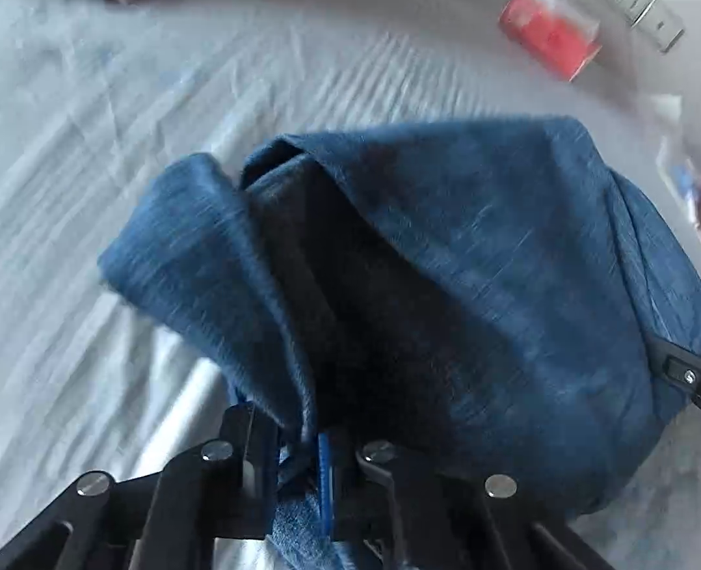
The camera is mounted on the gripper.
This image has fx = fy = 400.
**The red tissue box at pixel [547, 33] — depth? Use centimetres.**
about 37.0 centimetres

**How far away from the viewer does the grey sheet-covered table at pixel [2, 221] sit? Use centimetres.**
about 14.7 centimetres

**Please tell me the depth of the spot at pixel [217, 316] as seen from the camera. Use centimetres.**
about 9.8 centimetres

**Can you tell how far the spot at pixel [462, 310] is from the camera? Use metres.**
about 0.144 metres

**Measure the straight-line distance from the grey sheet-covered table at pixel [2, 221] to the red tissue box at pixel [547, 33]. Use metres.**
about 0.546 metres

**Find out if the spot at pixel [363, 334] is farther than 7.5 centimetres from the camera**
yes

